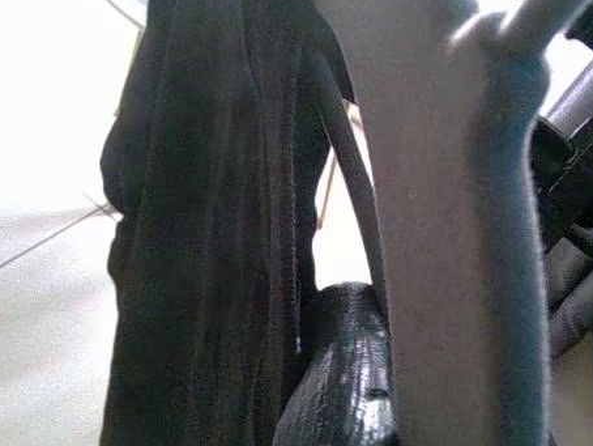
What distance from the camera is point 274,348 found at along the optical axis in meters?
0.08

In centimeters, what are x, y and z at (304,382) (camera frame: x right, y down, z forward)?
(0.1, 2.1, 6.8)

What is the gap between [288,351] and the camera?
8.0 centimetres

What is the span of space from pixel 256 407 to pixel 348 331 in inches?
1.13

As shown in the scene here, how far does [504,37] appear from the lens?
48mm

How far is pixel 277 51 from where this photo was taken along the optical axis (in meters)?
0.09

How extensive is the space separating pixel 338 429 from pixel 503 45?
4.2cm

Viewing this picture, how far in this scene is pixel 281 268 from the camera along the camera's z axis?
8.5 cm

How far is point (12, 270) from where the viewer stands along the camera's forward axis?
2.947ft

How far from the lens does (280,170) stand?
9.1 cm

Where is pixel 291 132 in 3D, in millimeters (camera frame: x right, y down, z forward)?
(-1, -15, 91)

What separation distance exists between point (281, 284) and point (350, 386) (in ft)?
0.09

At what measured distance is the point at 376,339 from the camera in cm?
6.7

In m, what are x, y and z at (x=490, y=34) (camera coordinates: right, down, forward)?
(0.018, -0.018, 0.049)

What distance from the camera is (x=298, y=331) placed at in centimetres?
8.0
